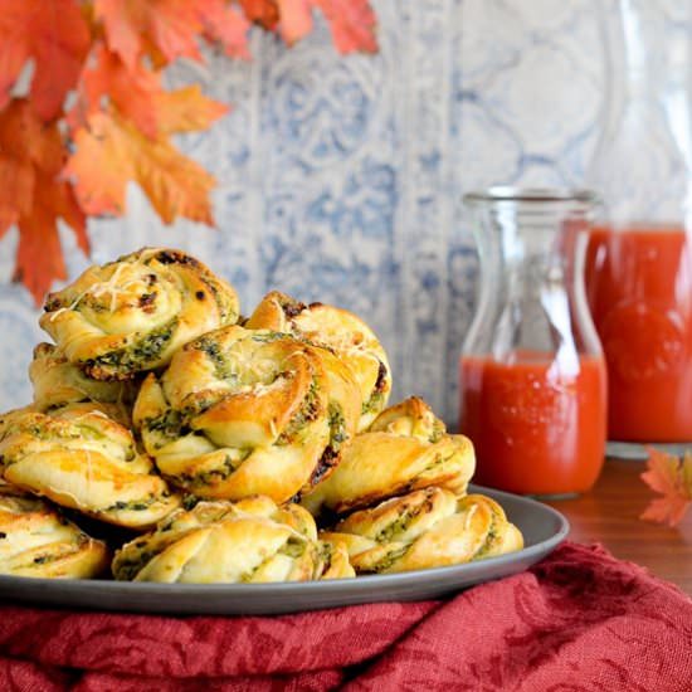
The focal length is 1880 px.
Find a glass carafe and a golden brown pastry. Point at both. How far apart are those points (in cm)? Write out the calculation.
Glass carafe: pixel (532, 346), depth ≈ 90.9 cm
Golden brown pastry: pixel (232, 547), depth ≈ 62.2 cm
Offset across the image ≈ 14.4 cm
Depth offset = 90.9 - 62.2 = 28.7 cm
Straight-line distance = √(offset across the image² + depth offset²) = √(14.4² + 28.7²) = 32.1 cm
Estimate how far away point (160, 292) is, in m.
0.683
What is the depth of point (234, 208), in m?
1.079
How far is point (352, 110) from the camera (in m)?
1.075
